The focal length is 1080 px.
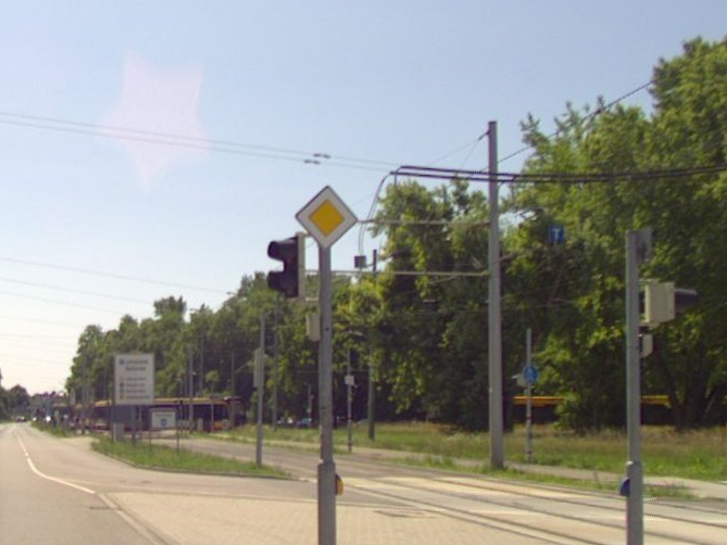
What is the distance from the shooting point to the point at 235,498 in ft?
69.4

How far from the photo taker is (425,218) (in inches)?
2182

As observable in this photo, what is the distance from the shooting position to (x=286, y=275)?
958cm

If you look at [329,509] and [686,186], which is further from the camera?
[686,186]

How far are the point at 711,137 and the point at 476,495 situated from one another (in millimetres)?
31819

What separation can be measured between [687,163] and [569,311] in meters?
7.80

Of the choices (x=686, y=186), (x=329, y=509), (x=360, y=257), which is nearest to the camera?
(x=329, y=509)

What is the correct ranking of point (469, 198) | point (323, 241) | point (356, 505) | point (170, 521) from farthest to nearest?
point (469, 198) → point (356, 505) → point (170, 521) → point (323, 241)

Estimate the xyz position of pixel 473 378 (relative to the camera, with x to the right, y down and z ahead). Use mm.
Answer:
(5263, 5281, 58071)

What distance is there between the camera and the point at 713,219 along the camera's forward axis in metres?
53.7

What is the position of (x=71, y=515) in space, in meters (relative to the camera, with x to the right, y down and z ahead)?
(-4.53, 3.73, 16.52)

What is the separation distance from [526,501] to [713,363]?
156 feet

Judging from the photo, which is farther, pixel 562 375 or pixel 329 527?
pixel 562 375

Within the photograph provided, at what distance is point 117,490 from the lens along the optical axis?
23.1 m

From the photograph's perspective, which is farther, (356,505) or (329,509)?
(356,505)

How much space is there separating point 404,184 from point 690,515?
3563cm

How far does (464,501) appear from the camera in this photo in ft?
76.3

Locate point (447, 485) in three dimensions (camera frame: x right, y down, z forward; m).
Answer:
(2.02, 5.26, 28.58)

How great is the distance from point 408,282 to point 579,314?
908 centimetres

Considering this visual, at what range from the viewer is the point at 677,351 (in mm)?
66910

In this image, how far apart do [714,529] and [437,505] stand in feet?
16.9

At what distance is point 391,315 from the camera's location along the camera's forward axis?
194 ft

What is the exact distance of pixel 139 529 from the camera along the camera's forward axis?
48.4 feet
